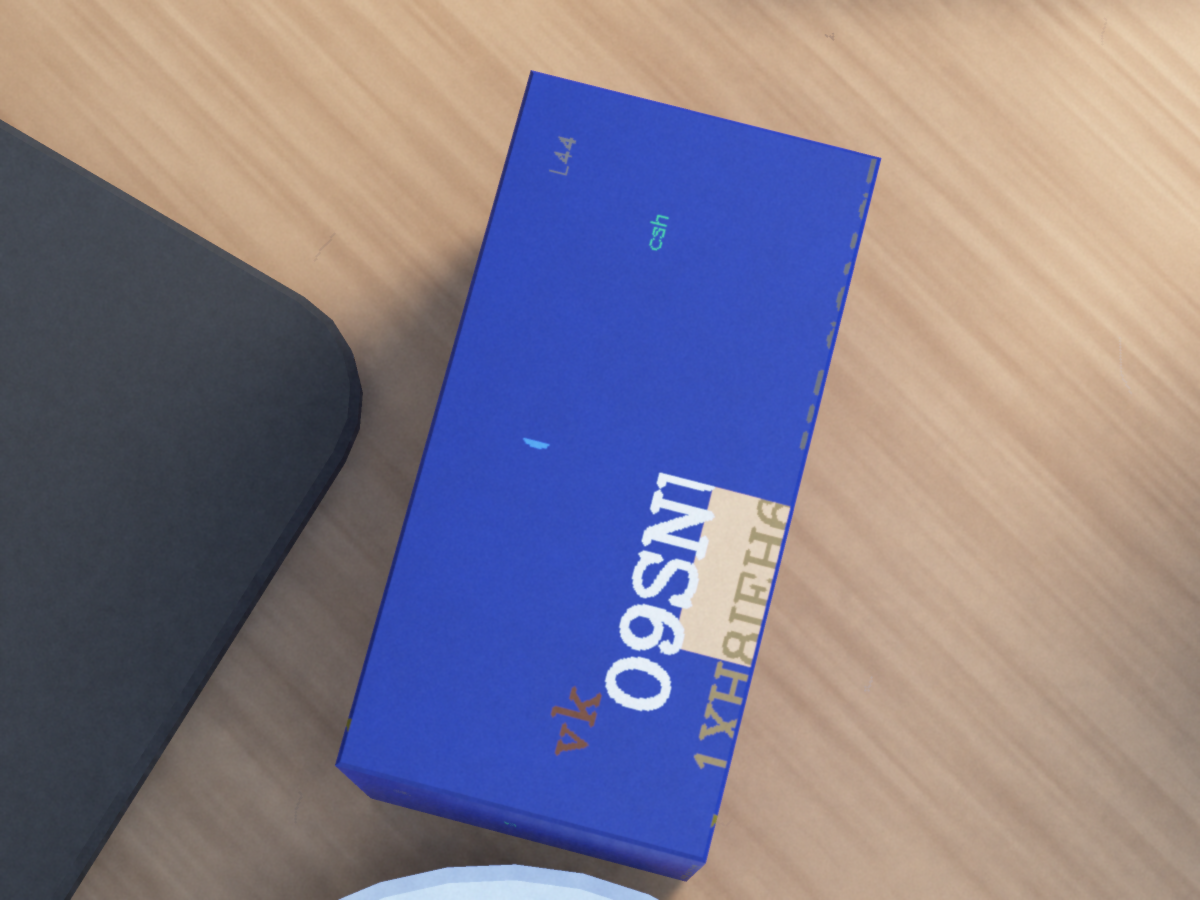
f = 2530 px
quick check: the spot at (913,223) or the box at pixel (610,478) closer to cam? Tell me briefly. Looks like the box at pixel (610,478).
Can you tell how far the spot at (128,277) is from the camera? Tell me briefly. About 21.2in from the camera.
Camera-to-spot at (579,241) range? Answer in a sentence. Its depth is about 18.4in.
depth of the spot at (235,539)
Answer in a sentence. The camera is 20.8in from the spot at (235,539).
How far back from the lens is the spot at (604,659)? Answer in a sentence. It's roughly 17.7in from the lens.
